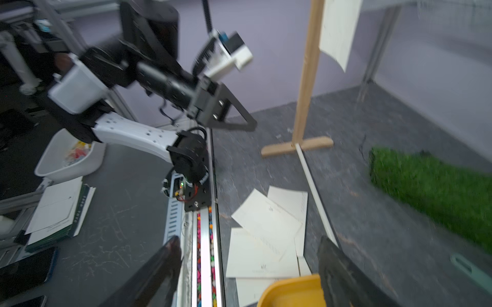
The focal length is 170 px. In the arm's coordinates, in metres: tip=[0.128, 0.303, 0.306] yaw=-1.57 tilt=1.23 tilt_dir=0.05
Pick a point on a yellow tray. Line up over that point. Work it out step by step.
Yellow tray: pixel (299, 291)
Going straight down, the gripper lands at: (270, 298)
Error right in the picture ~ 0.051 m
Error up in the picture ~ 0.012 m
Picture right, in the arm's axes = (cos(yaw), sin(yaw)) = (cos(-1.57), sin(-1.57)) = (0.001, -1.000)
Picture up, in the arm's axes = (-sin(yaw), cos(yaw)) = (1.000, 0.001)
Move = error right * picture right + error up * picture up = 0.051 * (0.001, -1.000) + 0.012 * (1.000, 0.001) = (0.012, -0.051) m
New position = tip + move = (0.128, 0.303) + (0.012, -0.051) = (0.140, 0.252) m
Distance to move = sqrt(0.012**2 + (-0.051)**2) = 0.052 m
Lined up before the move (within 0.02 m)? 0.052 >= 0.02, so no
